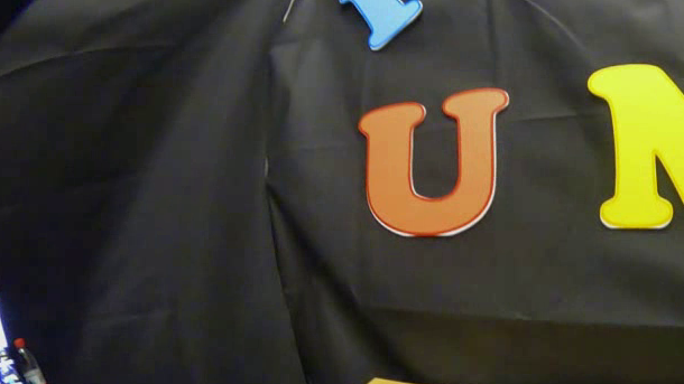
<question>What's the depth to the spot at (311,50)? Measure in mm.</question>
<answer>754</answer>
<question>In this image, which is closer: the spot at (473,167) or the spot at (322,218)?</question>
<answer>spot at (473,167)</answer>
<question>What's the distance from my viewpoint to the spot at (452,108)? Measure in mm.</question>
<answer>558</answer>
